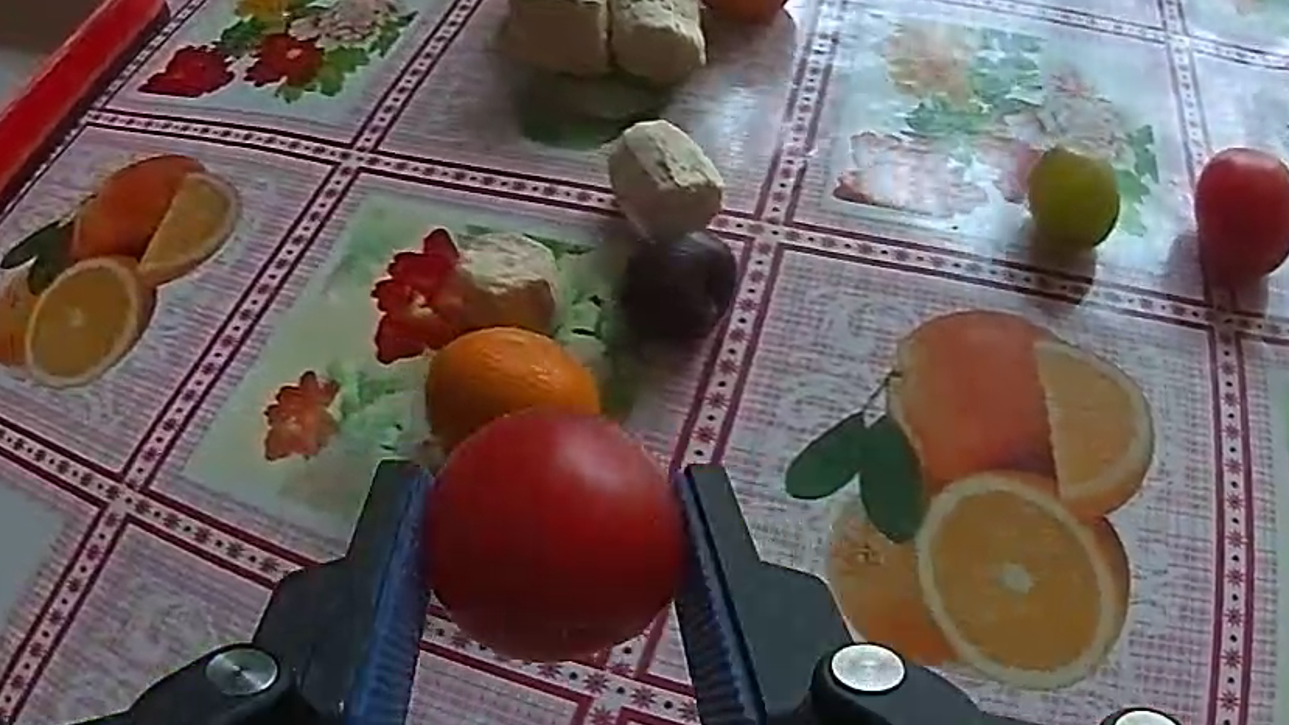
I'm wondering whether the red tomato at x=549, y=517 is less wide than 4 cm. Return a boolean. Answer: true
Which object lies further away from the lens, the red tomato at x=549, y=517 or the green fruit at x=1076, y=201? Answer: the green fruit
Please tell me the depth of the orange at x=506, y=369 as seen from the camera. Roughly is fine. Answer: 19 cm
